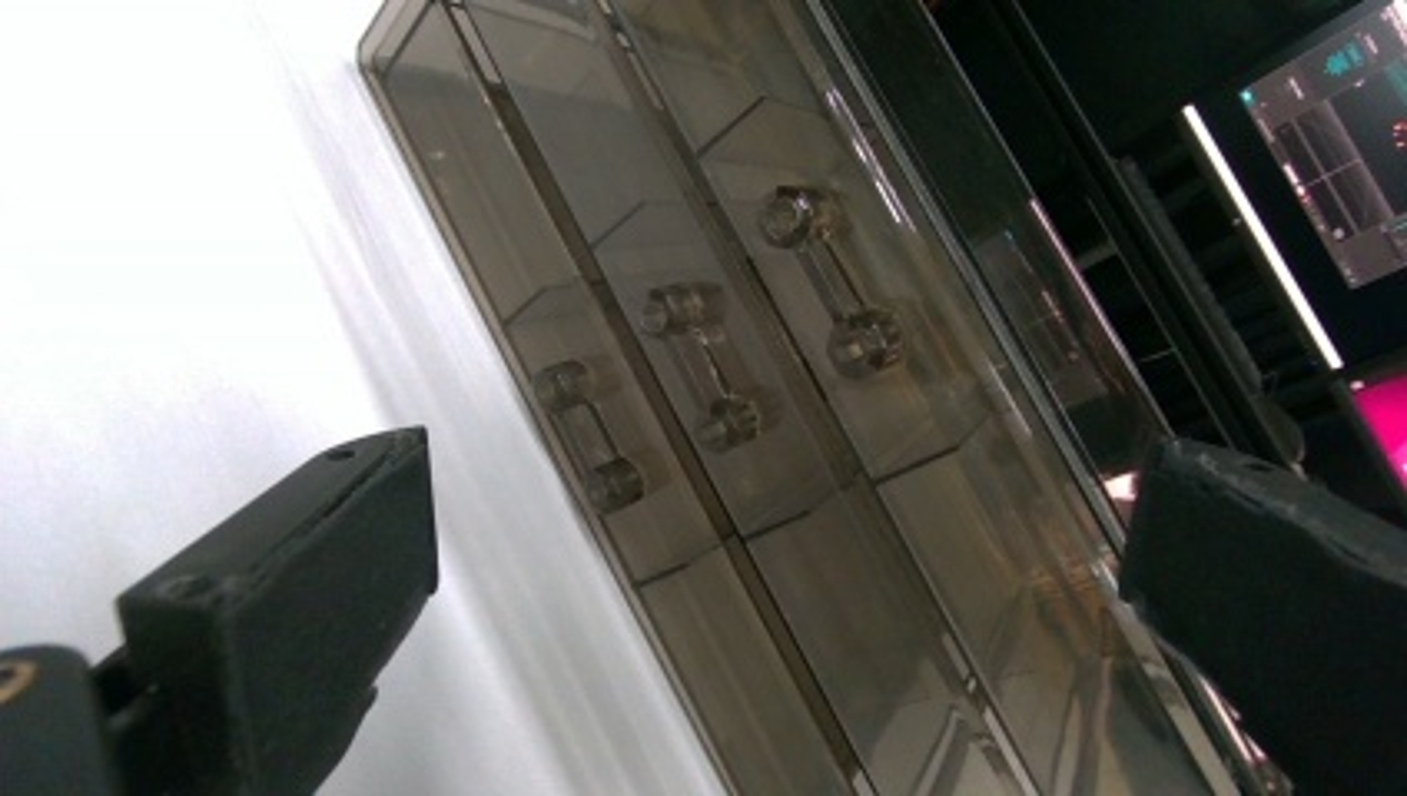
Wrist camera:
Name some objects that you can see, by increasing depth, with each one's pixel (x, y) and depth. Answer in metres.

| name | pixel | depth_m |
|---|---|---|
| transparent plastic drawer organizer | [847, 525] | 0.141 |
| computer monitor | [1312, 137] | 1.141 |

